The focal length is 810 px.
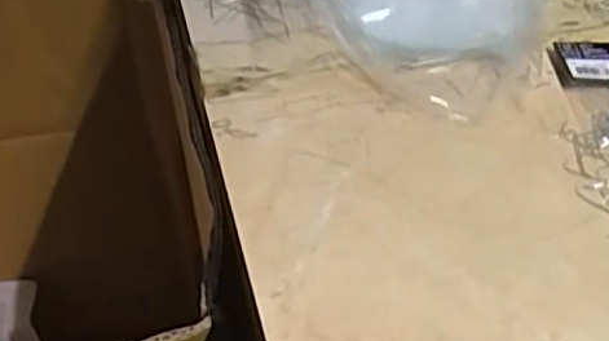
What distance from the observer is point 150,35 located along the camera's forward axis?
0.676 metres

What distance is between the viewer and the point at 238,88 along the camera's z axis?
0.460m

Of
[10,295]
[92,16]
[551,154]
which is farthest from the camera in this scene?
[10,295]

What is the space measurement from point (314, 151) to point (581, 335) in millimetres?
161

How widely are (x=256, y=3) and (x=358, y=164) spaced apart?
15.9cm

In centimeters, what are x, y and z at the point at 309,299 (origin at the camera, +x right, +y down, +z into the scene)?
(0.2, 5.6, 35.3)

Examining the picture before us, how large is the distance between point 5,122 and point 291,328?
429mm

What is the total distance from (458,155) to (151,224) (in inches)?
21.00

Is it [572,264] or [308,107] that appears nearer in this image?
[572,264]

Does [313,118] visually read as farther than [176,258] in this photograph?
No

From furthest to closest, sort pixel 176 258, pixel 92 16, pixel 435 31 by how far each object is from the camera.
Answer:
pixel 176 258 > pixel 92 16 > pixel 435 31

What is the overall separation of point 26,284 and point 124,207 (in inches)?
5.18

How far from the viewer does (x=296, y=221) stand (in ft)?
1.272

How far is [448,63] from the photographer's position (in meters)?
0.474

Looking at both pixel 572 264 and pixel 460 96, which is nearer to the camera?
pixel 572 264

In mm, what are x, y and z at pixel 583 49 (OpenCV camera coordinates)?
(164, -71, 475)

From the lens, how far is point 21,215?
767mm

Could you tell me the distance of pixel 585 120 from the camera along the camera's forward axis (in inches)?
17.19

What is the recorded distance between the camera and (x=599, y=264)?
0.367 metres

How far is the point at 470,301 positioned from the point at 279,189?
0.109 metres

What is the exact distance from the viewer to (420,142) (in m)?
0.427

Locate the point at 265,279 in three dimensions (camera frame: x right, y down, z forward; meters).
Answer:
(-0.017, 0.049, 0.359)

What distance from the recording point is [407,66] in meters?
0.475
